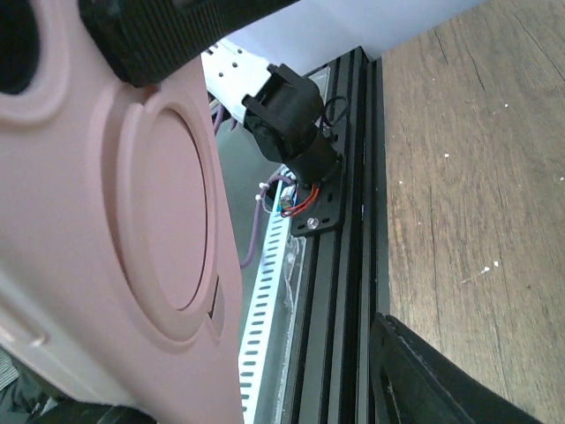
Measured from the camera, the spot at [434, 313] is 28.6 cm away.
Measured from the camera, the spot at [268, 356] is 35.8 cm away.
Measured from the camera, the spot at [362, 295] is 34.0 cm away.
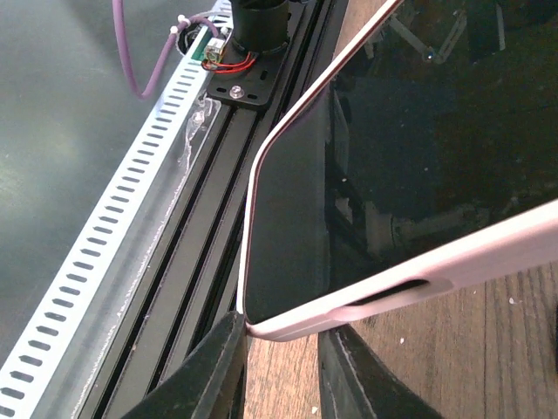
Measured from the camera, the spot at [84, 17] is 43.5 cm away.
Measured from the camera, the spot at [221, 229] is 30.6 cm away.
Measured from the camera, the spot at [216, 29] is 42.9 cm away.
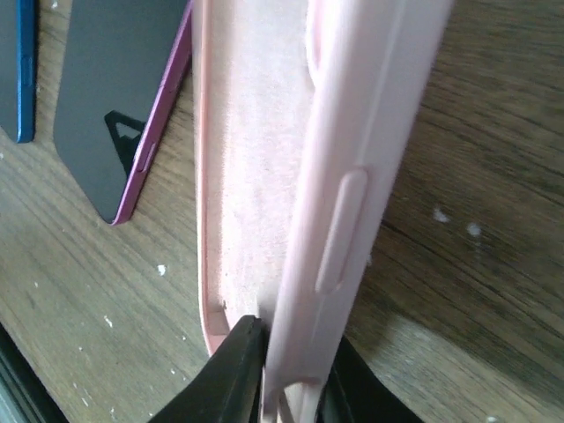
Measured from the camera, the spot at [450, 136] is 8.4 cm away.
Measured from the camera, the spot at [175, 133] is 14.0 cm away.
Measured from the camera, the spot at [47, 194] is 22.6 cm away.
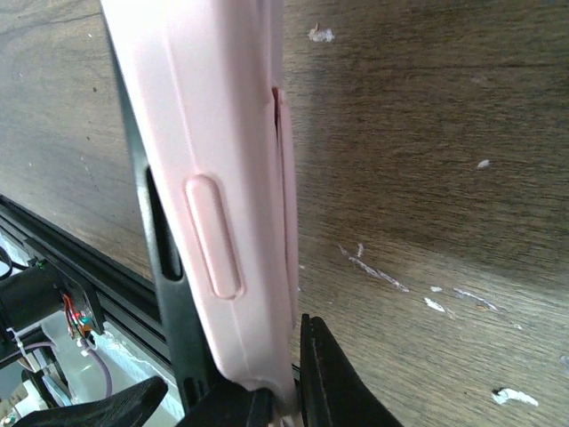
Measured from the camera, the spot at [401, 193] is 11.0 cm away.
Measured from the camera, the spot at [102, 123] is 22.1 cm away.
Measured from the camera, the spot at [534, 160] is 8.5 cm away.
